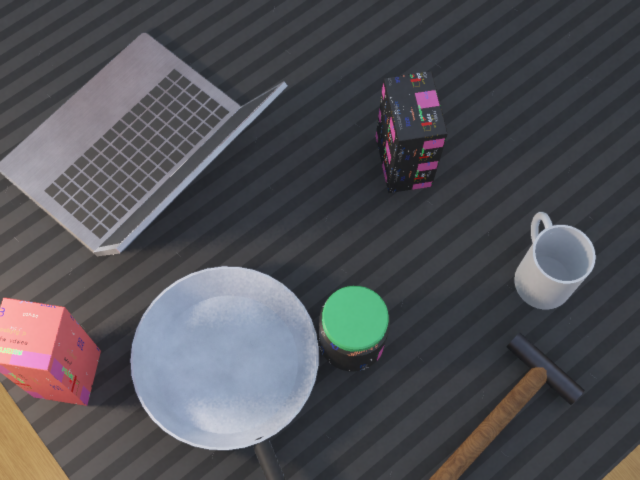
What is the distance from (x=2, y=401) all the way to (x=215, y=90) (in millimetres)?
1075

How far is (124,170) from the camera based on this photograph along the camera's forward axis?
51.27 inches

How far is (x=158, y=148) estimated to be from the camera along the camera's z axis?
4.320 ft

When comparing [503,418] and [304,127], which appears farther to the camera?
[304,127]

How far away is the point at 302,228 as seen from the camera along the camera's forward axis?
4.224 ft

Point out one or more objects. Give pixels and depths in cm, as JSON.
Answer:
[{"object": "pan", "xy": [225, 361], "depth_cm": 121.2}, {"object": "laptop", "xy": [127, 145], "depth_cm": 131.7}]

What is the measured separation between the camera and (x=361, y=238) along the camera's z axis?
128.3 cm

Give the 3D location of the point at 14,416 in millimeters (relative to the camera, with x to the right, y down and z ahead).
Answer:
(-682, 394, 2051)

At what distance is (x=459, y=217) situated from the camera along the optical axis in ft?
4.25

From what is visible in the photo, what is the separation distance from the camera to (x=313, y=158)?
1.33 m

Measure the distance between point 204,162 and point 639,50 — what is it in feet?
2.34

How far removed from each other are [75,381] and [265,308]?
0.873ft

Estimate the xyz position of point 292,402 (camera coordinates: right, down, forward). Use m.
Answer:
(-0.035, 0.208, 1.175)

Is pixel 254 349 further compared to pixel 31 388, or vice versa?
pixel 254 349

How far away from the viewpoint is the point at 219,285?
4.046 feet

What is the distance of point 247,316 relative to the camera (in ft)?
4.05

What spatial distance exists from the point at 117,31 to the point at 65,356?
1.850 feet

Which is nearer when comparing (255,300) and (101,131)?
(255,300)
